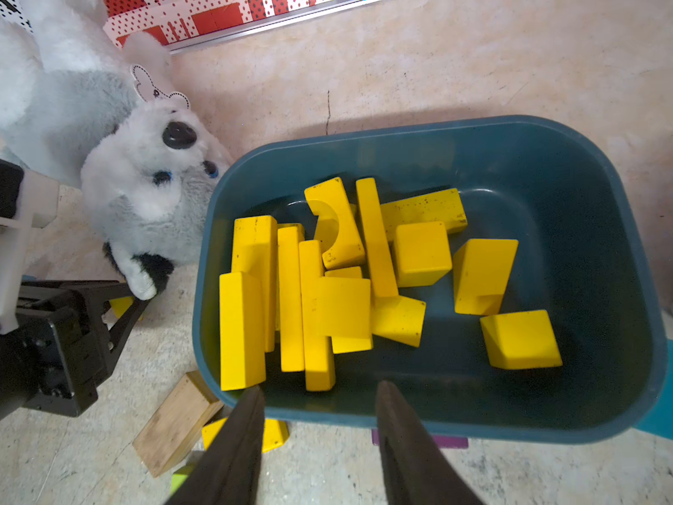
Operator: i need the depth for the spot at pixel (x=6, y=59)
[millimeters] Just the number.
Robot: 191
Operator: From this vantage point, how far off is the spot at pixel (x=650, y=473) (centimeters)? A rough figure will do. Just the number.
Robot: 18
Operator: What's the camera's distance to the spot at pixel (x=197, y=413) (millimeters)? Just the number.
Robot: 194
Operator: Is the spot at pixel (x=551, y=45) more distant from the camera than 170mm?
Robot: yes
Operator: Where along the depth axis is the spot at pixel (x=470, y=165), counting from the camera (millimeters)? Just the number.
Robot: 215
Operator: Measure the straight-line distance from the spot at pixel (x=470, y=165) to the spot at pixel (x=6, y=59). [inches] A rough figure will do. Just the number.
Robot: 14
